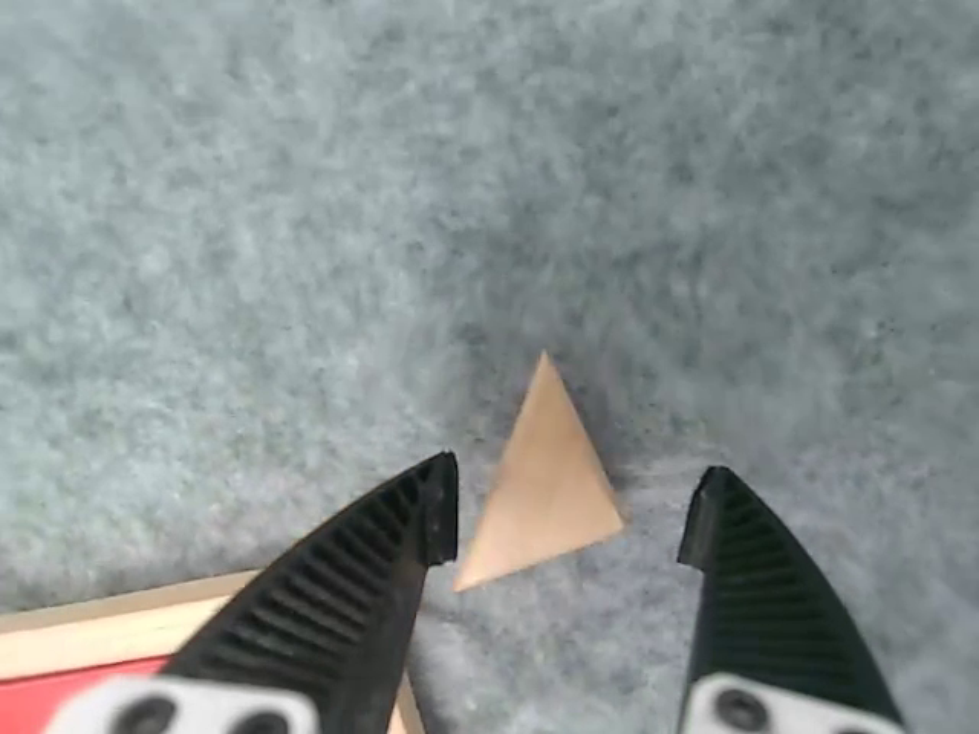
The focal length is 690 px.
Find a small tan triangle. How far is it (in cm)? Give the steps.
Pixel: (548, 508)
Endpoints: (498, 471), (619, 517)
Size in the image = √((619 - 498)² + (517 - 471)²) = 129 px
Real size ≈ 2.3 cm
Depth = focal length · real size / size in the image = 690 · 2.3 / 129 = 12.3 cm
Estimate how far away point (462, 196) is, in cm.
11.9
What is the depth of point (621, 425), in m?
0.127
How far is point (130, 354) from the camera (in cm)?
13.2
